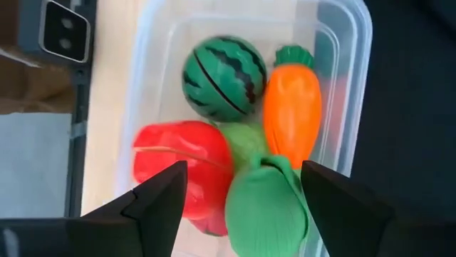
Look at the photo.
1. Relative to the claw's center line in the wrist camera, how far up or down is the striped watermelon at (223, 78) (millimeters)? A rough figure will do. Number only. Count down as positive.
-37
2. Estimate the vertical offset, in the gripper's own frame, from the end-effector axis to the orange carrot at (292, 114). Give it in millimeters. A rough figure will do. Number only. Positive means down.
-22
